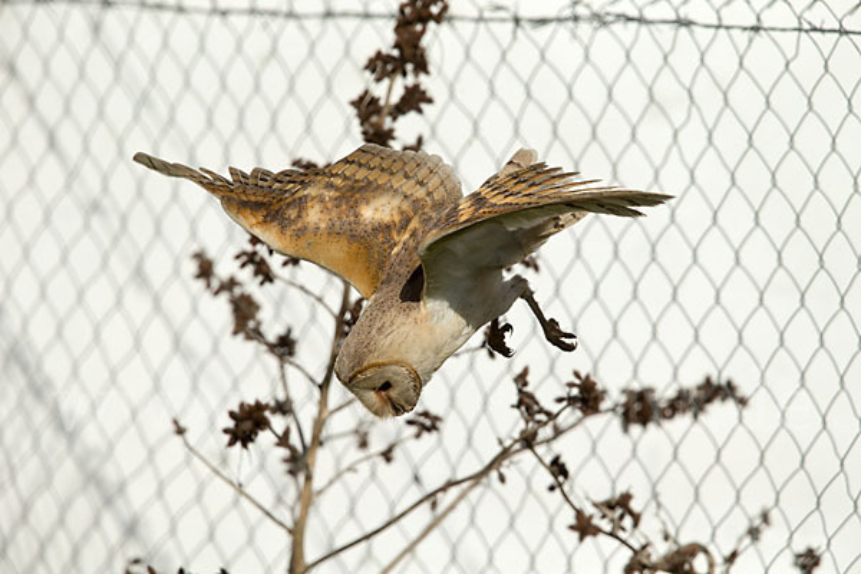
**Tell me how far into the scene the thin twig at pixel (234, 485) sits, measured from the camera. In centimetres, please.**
That's 224.7 cm.

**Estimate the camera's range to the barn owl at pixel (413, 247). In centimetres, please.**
The depth is 194.8 cm.

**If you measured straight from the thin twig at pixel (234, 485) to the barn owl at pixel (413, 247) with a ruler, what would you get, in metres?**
0.464 m or so.

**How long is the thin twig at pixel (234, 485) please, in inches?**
About 7.0 in.

